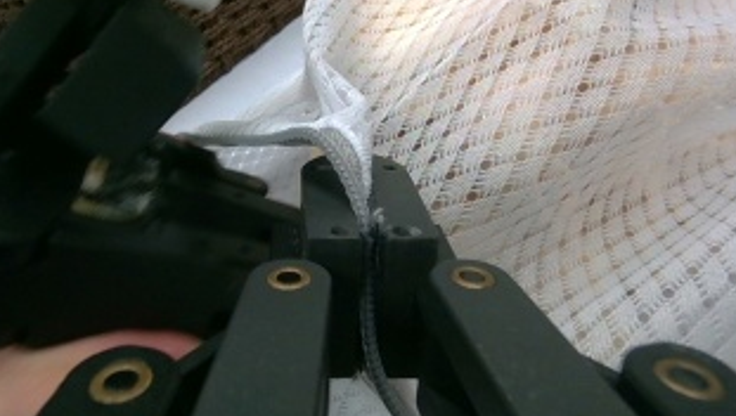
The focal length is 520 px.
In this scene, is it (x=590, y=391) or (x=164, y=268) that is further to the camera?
(x=164, y=268)

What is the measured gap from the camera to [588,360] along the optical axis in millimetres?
73

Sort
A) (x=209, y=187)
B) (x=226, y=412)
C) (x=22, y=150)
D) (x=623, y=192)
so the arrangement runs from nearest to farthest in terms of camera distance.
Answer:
(x=226, y=412) < (x=22, y=150) < (x=209, y=187) < (x=623, y=192)

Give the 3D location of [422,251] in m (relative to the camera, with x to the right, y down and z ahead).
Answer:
(0.010, 0.008, 0.100)

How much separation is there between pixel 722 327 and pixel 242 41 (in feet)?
0.965

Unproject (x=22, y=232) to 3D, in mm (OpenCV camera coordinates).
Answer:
(-54, 4, 76)

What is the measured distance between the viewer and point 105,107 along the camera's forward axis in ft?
0.263

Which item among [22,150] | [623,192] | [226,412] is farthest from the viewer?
[623,192]

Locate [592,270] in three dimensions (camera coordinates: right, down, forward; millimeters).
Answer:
(66, 18, 160)

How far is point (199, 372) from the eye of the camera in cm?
7.5

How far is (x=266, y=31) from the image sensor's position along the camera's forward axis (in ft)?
1.138

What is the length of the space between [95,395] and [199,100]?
27.7cm

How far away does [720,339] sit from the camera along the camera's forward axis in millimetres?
147

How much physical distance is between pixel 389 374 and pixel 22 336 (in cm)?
6.7

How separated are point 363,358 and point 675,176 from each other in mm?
125

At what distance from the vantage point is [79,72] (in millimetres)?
76

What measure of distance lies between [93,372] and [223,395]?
1.9 cm

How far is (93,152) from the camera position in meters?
0.083

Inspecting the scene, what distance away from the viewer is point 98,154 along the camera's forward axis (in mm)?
83

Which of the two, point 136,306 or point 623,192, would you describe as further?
point 623,192

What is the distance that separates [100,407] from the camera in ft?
0.202
